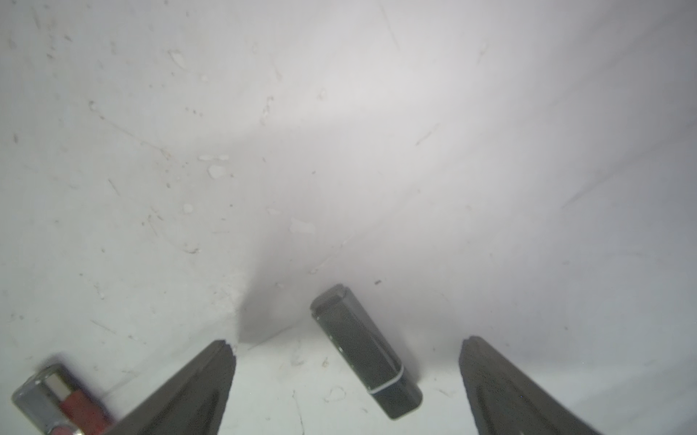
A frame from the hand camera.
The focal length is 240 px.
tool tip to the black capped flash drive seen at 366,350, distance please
Approximately 0.8 centimeters
